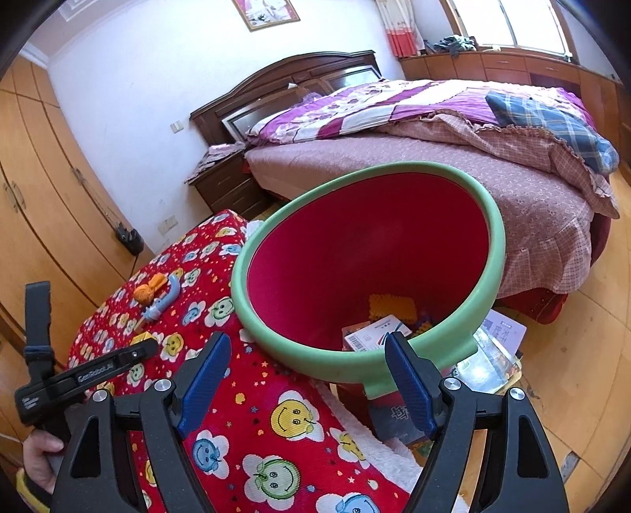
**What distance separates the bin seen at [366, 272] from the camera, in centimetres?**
roughly 36.2 centimetres

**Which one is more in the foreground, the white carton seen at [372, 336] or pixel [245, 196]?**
the white carton seen at [372, 336]

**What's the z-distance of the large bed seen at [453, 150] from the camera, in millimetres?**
roughly 492 millimetres

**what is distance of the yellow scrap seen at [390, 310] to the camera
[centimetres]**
roughly 37.6 centimetres

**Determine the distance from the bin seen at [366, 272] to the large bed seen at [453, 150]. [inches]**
roughly 17.3 inches

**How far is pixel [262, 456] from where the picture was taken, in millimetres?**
roughly 111 millimetres

